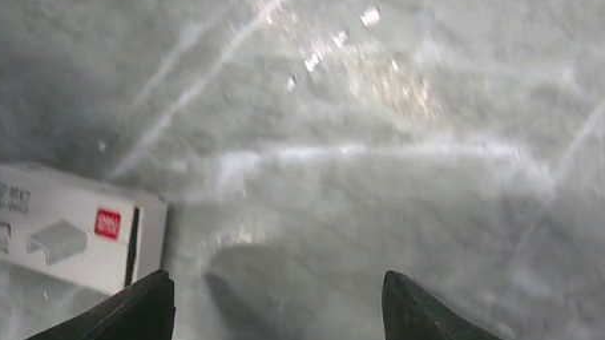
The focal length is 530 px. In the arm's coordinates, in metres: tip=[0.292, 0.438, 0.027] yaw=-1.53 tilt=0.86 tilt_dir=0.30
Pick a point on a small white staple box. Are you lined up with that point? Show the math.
Small white staple box: pixel (68, 227)
Where the gripper would land if lowered straight down: (289, 277)
Offset right in the image ≈ -0.065 m
Offset up in the image ≈ 0.016 m
Image right, in the arm's axes = (cos(yaw), sin(yaw)) = (cos(-1.53), sin(-1.53)) = (0.041, -0.999)
Image up, in the arm's axes = (-sin(yaw), cos(yaw)) = (0.999, 0.041)
Move = offset right * image right + offset up * image up = -0.065 * (0.041, -0.999) + 0.016 * (0.999, 0.041) = (0.013, 0.066) m
New position = tip + move = (0.292, 0.438) + (0.013, 0.066) = (0.305, 0.504) m
Length of the move = sqrt(0.013^2 + 0.066^2) = 0.067 m
Lined up (within 0.02 m)? 0.067 >= 0.02, so no
